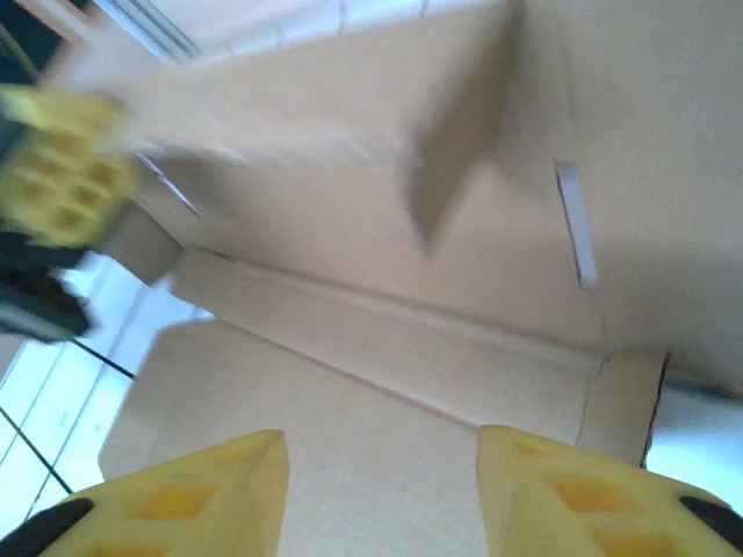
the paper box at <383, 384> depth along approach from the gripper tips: 5.1 inches
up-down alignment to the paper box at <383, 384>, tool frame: 3.4 inches down
